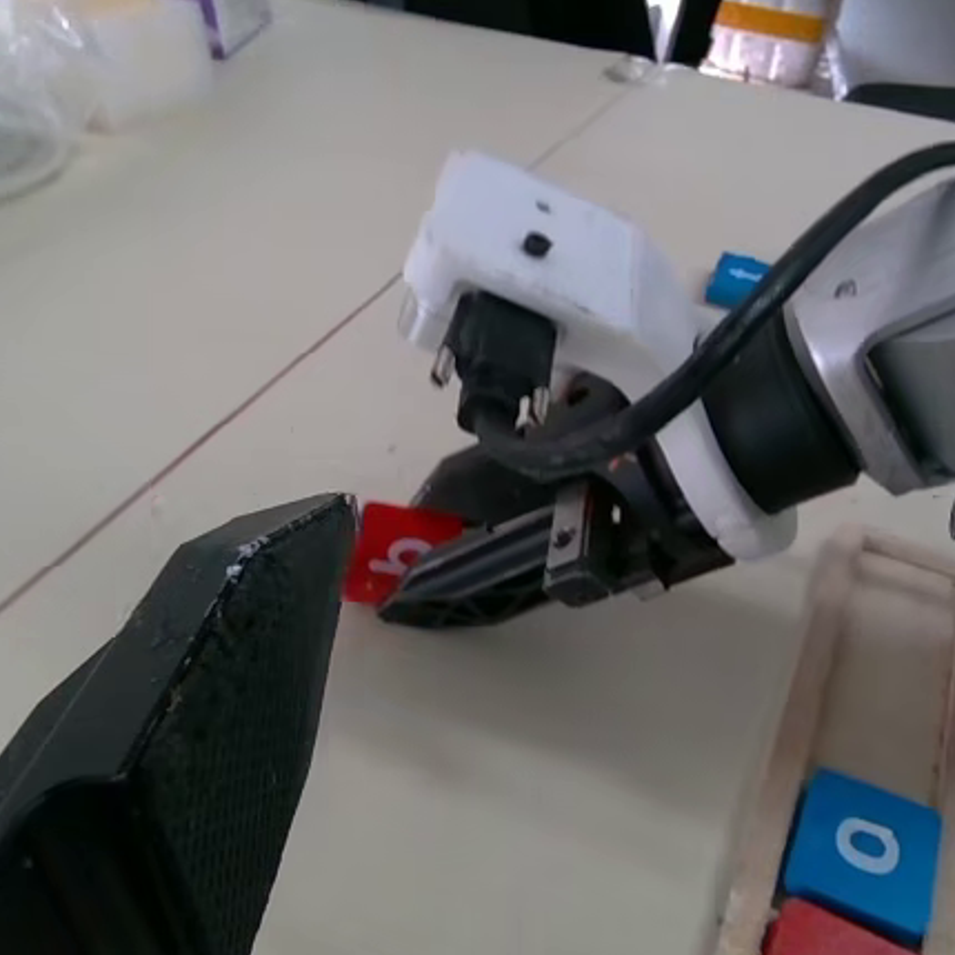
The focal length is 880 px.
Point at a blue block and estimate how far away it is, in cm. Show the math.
Location: (860, 858)
Edges: (793, 829), (933, 881)
Size in the image = sqrt((933 - 793)^2 + (881 - 829)^2) = 149 px
Physical size ≈ 3.1 cm
Depth = focal length * physical size / size in the image = 880 * 3.1 / 149 = 18.3 cm
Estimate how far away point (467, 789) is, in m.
0.202
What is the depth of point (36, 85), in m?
0.389
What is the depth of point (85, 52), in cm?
42.4
